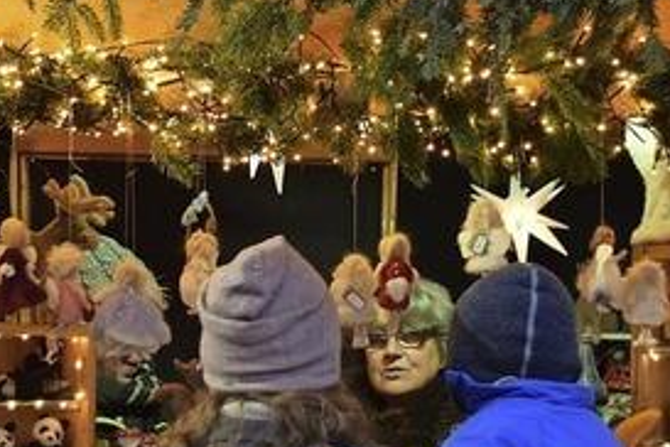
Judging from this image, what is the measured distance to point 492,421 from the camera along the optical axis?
2.85 m

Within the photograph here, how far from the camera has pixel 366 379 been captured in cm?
521

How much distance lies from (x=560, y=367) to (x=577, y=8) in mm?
1079

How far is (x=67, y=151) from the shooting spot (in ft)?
17.7

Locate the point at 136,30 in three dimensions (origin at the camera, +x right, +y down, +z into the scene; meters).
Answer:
(-0.54, -0.53, 5.11)

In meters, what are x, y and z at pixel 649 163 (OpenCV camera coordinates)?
(0.91, -0.17, 5.46)

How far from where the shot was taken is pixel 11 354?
17.8ft

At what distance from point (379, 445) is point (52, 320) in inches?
100

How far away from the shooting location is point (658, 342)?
564 cm

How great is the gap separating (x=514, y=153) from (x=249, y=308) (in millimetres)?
2413

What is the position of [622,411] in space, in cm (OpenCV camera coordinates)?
(87, 57, 569)

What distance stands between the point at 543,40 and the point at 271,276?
1336 millimetres

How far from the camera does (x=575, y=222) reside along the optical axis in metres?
5.66

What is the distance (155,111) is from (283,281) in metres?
2.17

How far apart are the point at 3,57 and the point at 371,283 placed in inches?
46.1

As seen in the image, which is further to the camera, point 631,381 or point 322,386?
point 631,381

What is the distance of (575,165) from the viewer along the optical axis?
5.01m

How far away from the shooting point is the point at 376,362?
5.15 m

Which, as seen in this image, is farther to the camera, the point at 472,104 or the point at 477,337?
the point at 472,104

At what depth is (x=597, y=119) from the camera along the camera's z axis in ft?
16.0

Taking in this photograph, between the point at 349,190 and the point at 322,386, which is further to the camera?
the point at 349,190
